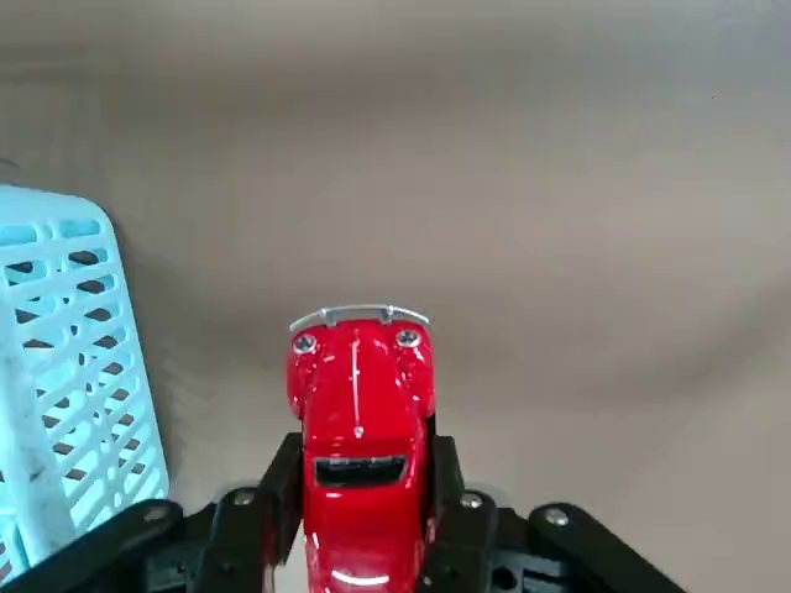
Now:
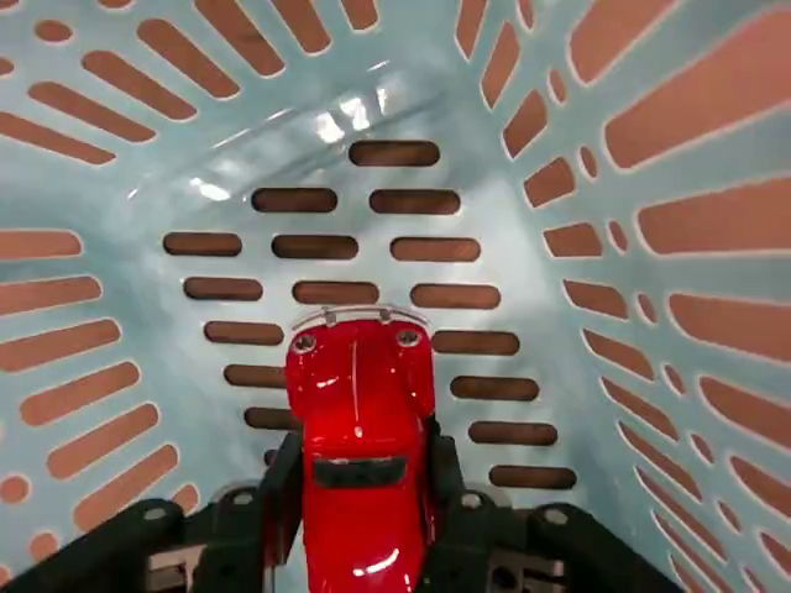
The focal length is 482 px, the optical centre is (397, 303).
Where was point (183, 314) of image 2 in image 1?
out of view
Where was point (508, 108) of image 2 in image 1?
[99, 269]
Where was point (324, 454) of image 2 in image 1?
moved
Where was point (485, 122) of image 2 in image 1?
[115, 258]
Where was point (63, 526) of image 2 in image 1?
out of view
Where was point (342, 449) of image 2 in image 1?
moved
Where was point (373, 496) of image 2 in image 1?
moved
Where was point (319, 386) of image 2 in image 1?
moved
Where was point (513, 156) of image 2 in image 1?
[113, 285]
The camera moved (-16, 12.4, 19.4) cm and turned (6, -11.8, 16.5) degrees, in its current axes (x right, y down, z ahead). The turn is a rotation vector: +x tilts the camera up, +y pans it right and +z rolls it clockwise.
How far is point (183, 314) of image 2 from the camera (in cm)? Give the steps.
In image 1: out of view, so can't triangulate
Depth ≈ 21.7 cm
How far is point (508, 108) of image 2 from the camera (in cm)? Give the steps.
In image 1: (99, 269)
Lens distortion: small
With the camera's turn undone = (99, 269) rotated by (-6, 11.8, -16.5) degrees = (229, 385)
Disparity in x = 229 - 508 = -279 px
Pixels from centre = 229 - 397 = -168 px
Depth = (focal length · move right - pixels from centre · move ahead) / disparity = (482 · (-16) - (-168) · 19.4) / (-279) = (-7712 - (-3259.2)) / (-279) = -4452.8 / (-279) = 16.0 cm
